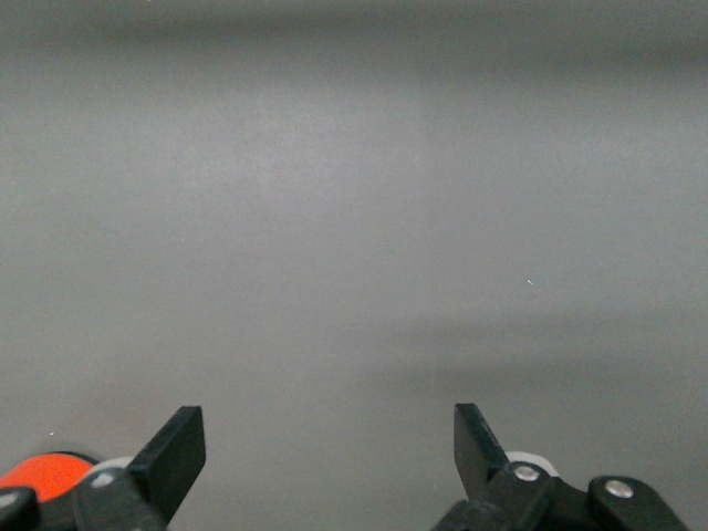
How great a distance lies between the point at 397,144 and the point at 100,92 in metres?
0.402

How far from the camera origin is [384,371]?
0.596 metres

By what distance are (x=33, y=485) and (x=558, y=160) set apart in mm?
829

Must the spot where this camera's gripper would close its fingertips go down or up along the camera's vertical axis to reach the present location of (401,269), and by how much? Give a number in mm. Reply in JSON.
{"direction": "up", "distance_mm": 63}

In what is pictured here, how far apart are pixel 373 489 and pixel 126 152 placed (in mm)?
583

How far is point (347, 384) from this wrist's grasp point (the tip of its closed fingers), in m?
0.446

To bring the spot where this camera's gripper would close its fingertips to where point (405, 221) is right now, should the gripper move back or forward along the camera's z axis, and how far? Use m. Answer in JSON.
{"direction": "forward", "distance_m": 0.408}

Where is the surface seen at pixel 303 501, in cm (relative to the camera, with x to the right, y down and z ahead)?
(-7.8, 33.8, 62.2)

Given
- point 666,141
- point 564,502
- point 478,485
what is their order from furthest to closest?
point 666,141 > point 478,485 > point 564,502

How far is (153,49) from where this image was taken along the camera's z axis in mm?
556

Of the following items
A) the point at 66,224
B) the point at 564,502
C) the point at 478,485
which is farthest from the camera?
the point at 66,224

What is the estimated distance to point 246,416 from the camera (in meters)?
0.610

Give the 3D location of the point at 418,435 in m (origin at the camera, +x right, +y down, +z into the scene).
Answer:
(0.087, 0.233, 0.604)

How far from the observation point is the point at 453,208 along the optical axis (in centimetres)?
56.8

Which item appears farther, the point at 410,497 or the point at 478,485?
the point at 410,497

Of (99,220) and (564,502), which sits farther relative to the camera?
(99,220)

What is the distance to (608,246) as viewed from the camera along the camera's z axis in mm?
567

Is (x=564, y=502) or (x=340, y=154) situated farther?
(x=340, y=154)

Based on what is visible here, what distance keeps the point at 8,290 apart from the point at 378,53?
60.8 cm

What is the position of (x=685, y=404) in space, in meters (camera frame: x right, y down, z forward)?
(0.453, 0.185, 0.587)

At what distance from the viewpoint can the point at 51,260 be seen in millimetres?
594

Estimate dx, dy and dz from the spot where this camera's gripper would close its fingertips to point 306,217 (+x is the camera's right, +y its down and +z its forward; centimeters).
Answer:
(-5.7, -13.3, 41.1)

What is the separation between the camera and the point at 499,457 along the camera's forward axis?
114mm

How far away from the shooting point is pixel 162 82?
561mm

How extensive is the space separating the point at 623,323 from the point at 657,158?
22.1cm

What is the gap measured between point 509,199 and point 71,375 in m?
0.662

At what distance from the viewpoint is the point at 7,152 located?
22.77 inches
